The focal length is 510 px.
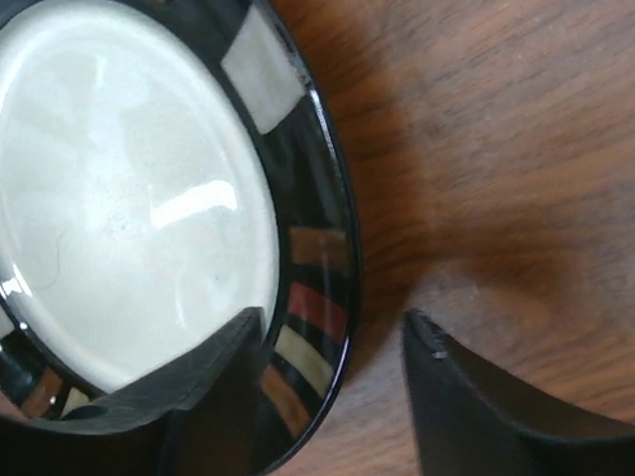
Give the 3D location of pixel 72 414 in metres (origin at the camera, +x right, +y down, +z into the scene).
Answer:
(-0.036, 0.026, 0.074)

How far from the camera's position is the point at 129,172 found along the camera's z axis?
195mm

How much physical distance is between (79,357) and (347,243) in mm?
159

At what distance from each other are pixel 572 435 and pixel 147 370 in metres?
0.194

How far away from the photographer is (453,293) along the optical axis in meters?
0.169

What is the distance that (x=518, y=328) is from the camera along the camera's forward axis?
16.2 cm

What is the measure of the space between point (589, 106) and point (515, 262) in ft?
0.164

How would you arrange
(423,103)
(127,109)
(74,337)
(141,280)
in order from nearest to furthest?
(423,103), (127,109), (141,280), (74,337)

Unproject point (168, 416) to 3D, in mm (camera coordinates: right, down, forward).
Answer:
(-21, 26, 72)

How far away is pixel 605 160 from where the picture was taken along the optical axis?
0.460 feet

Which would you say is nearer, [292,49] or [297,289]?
[292,49]

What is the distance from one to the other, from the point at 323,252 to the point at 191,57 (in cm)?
7.5

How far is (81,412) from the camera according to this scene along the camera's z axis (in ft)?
0.248

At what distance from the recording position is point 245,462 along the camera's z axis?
4.79 inches

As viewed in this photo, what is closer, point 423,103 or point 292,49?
point 292,49

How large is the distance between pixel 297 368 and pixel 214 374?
7.6 centimetres

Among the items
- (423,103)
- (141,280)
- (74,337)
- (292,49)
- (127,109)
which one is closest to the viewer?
(292,49)

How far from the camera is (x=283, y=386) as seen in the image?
171mm

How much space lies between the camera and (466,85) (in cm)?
15.3

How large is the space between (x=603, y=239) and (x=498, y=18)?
2.78 inches

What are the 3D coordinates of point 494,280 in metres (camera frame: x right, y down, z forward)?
(0.058, 0.014, 0.162)

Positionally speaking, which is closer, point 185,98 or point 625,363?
point 625,363

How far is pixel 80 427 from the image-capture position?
0.063 meters
